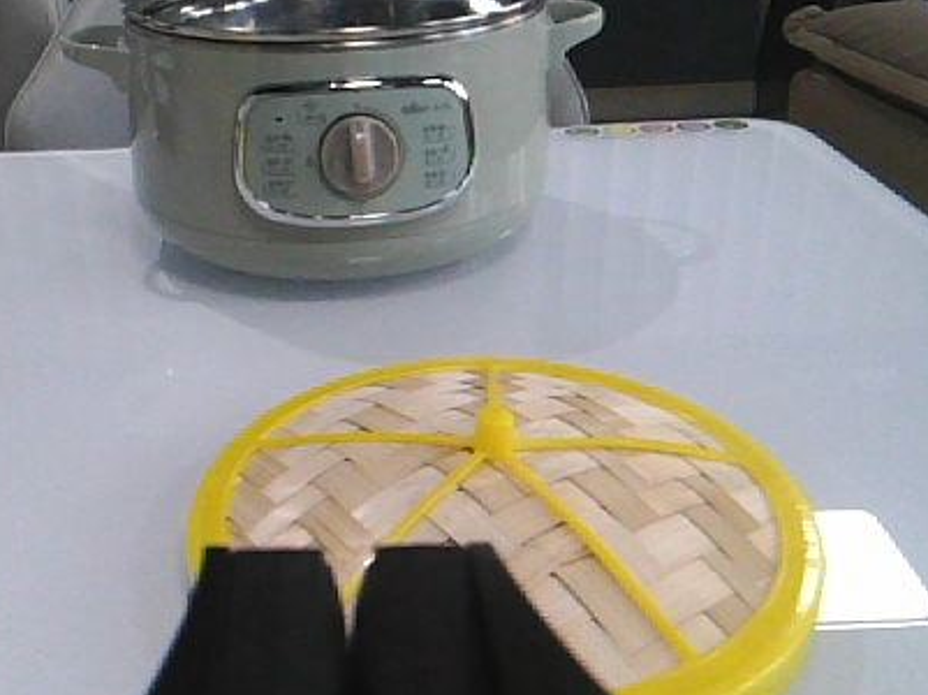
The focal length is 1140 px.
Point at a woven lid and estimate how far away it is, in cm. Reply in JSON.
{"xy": [651, 529], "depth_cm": 37.1}
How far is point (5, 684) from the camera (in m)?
0.36
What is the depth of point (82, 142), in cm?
94.8
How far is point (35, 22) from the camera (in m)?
1.36
